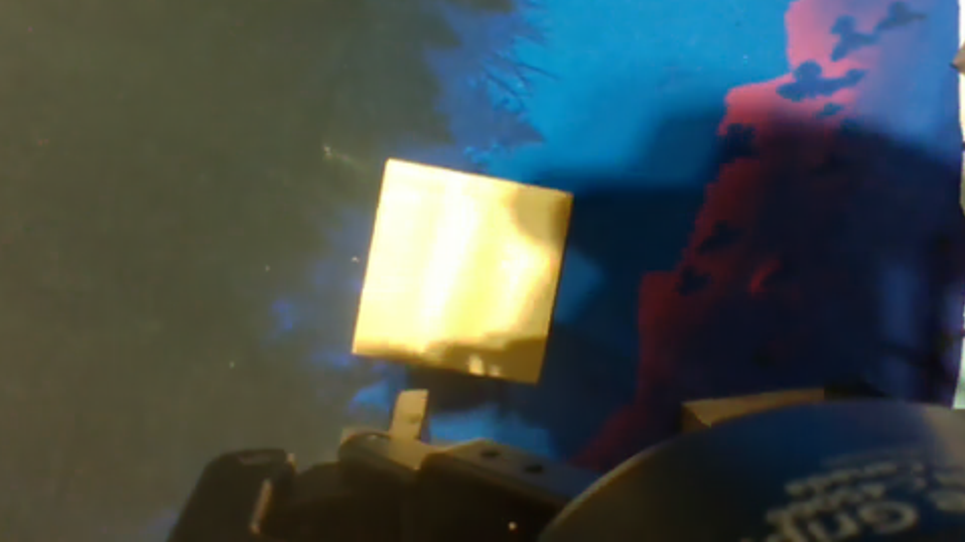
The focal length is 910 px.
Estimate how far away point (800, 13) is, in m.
0.34
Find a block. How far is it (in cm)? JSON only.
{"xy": [468, 230], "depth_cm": 27.8}
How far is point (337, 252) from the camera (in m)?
0.33
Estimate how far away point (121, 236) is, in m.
0.33
